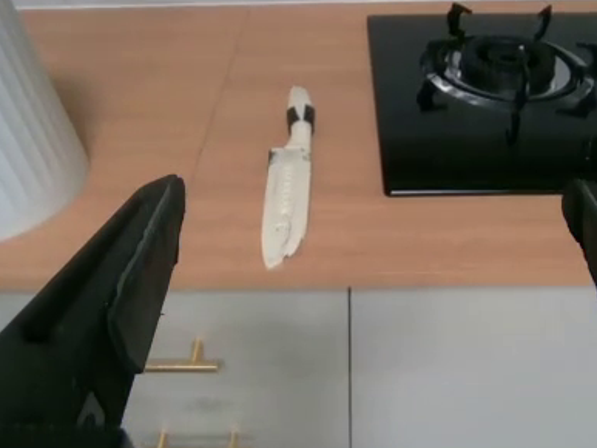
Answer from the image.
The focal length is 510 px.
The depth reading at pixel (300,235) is 0.43 metres.
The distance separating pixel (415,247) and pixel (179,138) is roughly 0.27 metres.
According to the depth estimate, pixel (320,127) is 0.53 metres from the camera.
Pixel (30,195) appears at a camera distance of 0.46 metres.
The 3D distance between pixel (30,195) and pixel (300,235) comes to 0.24 metres.
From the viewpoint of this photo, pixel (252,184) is 0.48 metres away.
